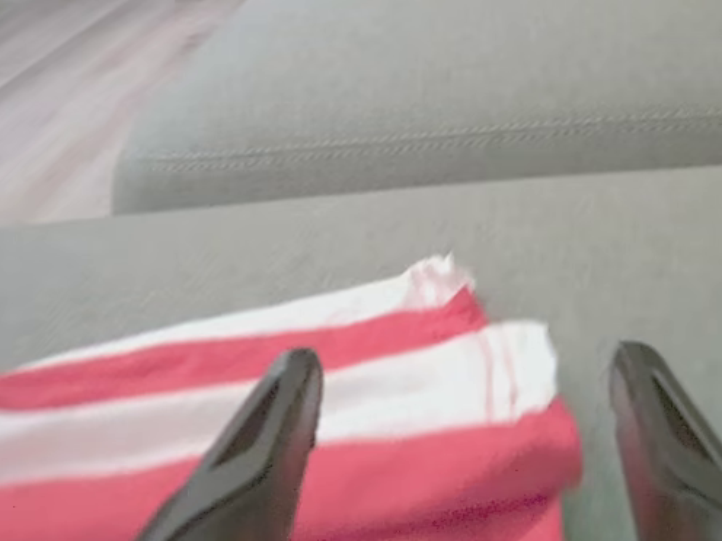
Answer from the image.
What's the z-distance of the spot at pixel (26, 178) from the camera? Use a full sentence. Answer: The distance from the camera to the spot at pixel (26, 178) is 56.5 in.
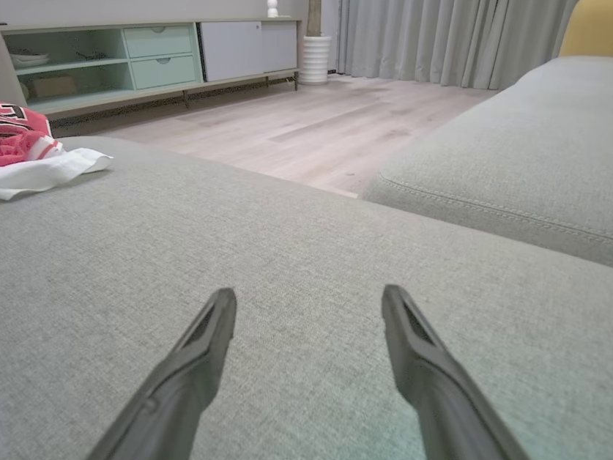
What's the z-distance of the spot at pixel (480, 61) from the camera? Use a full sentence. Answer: The distance from the camera to the spot at pixel (480, 61) is 124.4 in.
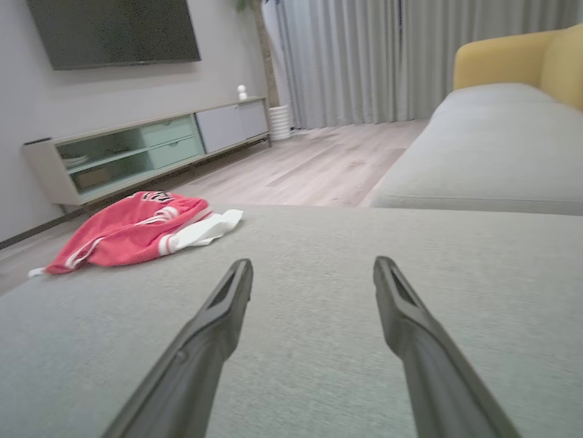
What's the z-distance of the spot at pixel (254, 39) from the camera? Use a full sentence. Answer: The distance from the camera to the spot at pixel (254, 39) is 136.2 in.
